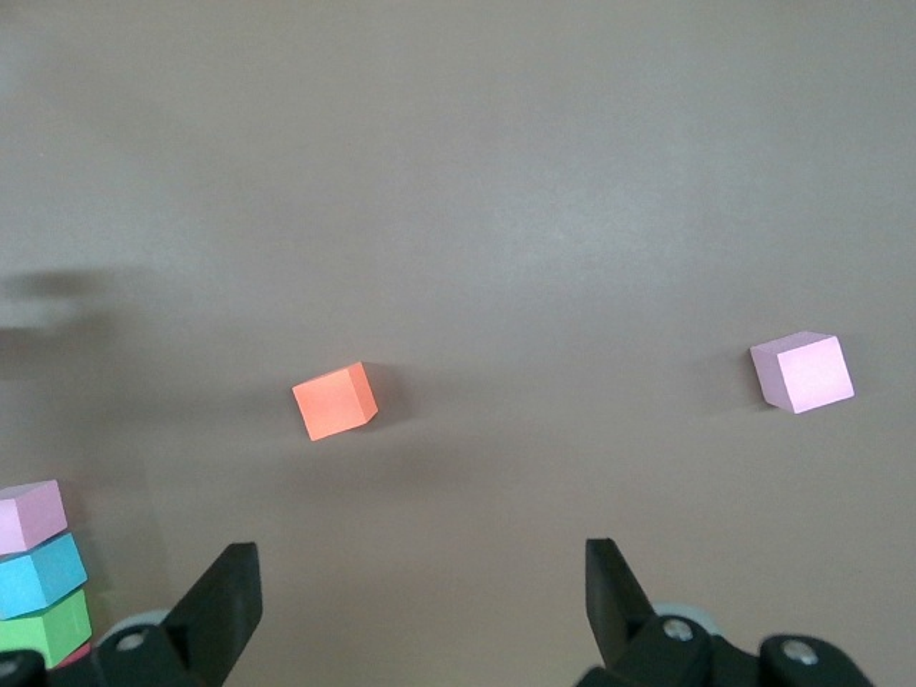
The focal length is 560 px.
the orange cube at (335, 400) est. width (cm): 7.5
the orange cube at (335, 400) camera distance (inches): 22.1
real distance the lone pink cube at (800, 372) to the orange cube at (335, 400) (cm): 45.5
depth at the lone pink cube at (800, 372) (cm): 52.7
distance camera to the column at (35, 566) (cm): 60.3
